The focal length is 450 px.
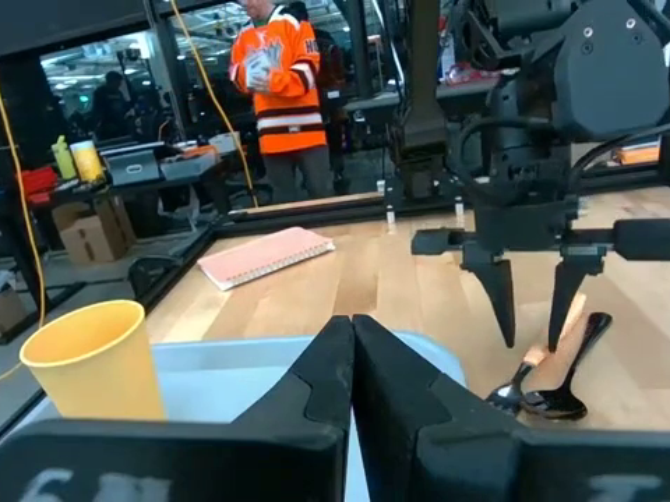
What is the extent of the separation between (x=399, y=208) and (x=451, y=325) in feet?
1.11

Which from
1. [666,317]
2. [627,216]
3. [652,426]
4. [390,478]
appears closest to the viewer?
[390,478]

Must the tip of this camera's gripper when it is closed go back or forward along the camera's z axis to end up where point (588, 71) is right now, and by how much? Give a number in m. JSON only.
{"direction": "forward", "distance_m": 0.157}

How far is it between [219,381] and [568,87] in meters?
0.35

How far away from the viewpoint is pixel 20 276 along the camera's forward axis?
9.132 feet

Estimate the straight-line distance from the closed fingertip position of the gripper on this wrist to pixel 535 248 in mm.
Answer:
248

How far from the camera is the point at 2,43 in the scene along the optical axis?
10.261 ft

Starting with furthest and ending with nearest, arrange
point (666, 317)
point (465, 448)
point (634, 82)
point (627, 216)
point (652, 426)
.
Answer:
point (627, 216)
point (666, 317)
point (652, 426)
point (634, 82)
point (465, 448)

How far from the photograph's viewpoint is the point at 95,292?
2713mm

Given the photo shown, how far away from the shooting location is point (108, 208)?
3.20 m

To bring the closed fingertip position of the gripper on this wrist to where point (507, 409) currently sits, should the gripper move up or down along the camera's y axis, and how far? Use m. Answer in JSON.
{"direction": "down", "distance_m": 0.097}

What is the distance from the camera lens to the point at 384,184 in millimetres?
833

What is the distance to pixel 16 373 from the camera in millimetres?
2030

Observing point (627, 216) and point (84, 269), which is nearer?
point (627, 216)

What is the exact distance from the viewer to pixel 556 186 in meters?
0.32

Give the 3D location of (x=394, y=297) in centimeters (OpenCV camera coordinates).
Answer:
(6.7, 5.4, 52.5)

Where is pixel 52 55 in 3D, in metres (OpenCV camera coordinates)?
(-2.146, -1.490, 3.281)

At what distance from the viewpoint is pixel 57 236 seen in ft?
11.22

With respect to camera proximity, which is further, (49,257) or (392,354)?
(49,257)

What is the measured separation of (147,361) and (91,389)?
1.64 inches

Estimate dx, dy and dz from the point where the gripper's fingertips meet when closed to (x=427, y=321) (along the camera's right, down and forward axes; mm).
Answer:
(91, 52, 357)

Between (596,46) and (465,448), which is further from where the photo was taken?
(596,46)

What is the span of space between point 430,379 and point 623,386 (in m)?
0.35

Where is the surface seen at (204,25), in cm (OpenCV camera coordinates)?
(-94.4, -162.5, 319.9)

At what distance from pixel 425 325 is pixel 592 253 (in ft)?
0.57

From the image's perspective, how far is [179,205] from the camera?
3.27m

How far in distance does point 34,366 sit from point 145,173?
1.90m
